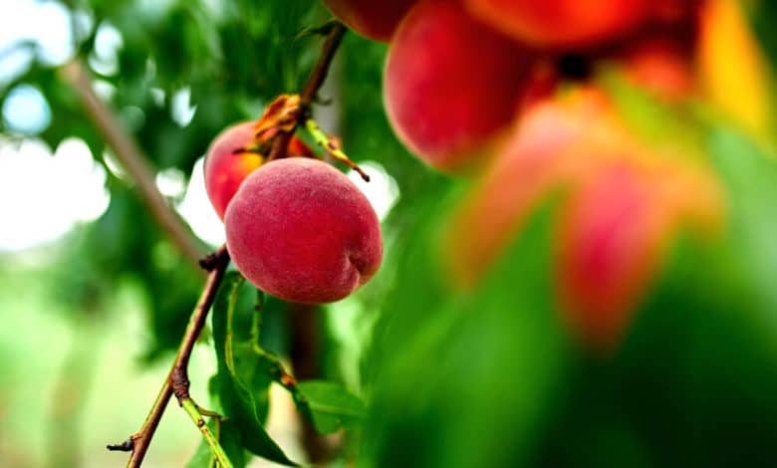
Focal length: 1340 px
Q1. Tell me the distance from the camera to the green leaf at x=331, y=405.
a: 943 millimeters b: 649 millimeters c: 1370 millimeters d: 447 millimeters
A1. b

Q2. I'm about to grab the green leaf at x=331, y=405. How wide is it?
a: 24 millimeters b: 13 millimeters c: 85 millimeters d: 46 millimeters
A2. a

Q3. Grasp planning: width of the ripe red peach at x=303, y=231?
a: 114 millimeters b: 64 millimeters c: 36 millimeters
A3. b

